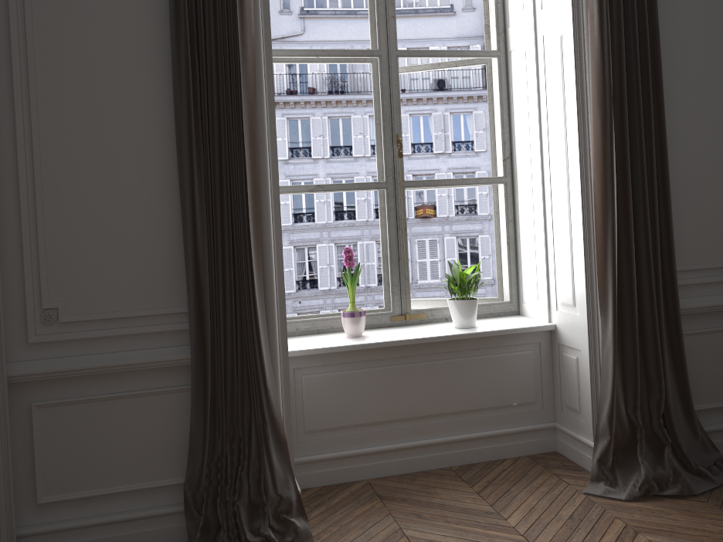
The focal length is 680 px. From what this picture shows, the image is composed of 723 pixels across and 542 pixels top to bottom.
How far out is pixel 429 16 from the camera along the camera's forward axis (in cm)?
663

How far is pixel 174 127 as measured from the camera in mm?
2842

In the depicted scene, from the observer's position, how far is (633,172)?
328cm

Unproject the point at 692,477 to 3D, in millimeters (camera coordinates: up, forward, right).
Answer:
(-950, 3256, 1529)

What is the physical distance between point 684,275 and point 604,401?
2.64ft

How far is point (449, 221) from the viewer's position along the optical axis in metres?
6.82

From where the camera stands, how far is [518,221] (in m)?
3.96

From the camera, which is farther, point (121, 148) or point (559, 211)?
point (559, 211)

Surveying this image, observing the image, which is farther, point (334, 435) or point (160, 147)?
point (334, 435)

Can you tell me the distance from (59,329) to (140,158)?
2.52 ft

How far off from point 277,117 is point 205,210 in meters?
3.81

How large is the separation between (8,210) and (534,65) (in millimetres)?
2665

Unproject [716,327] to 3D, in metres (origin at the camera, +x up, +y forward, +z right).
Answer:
(-0.29, 3.59, 1.84)

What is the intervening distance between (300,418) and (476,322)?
107 cm

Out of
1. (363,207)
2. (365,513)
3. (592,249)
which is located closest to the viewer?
(365,513)

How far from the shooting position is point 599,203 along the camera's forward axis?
3248mm

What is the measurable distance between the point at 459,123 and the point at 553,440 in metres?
3.81

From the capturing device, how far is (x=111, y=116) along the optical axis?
109 inches

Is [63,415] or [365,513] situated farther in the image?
[365,513]

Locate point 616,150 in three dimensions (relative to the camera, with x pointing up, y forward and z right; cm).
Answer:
(57, 323, 122)

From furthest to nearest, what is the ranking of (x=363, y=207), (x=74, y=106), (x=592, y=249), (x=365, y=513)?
(x=363, y=207) > (x=592, y=249) > (x=365, y=513) > (x=74, y=106)

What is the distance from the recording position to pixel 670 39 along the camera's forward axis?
341 centimetres

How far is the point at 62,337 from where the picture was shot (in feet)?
9.13
